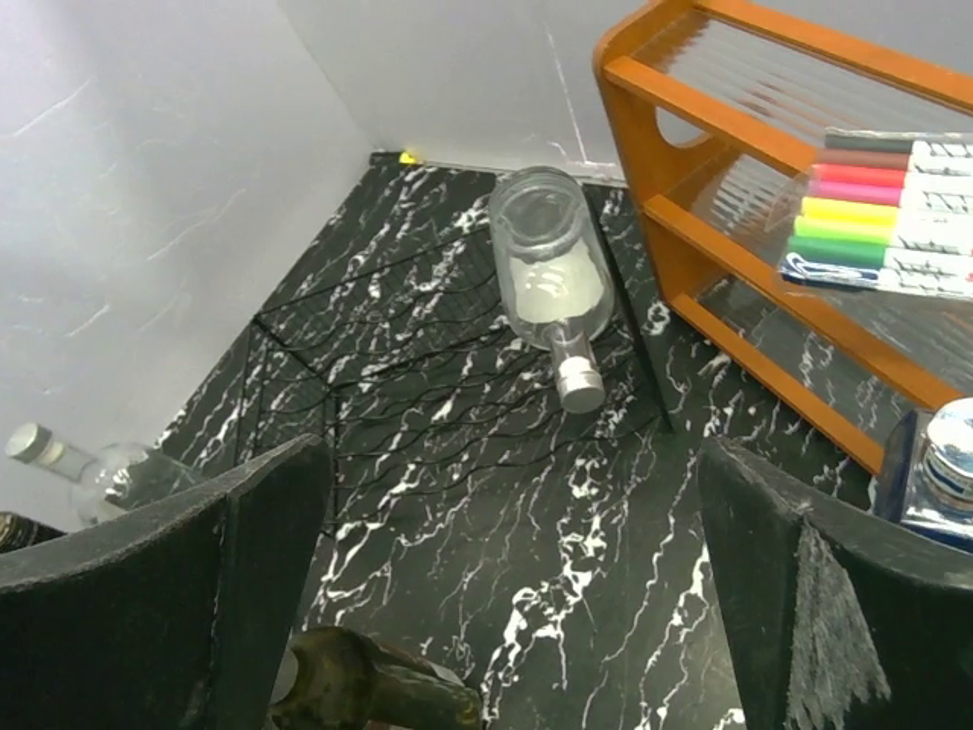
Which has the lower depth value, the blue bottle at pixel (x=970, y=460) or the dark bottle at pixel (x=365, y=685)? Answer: The blue bottle.
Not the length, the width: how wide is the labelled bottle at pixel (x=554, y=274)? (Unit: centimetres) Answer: Maybe 9.8 cm.
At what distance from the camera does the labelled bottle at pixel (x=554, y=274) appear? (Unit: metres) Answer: Its depth is about 0.550 m.
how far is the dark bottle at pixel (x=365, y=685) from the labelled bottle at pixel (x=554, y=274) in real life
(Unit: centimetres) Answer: Somewhere around 33.2 cm.
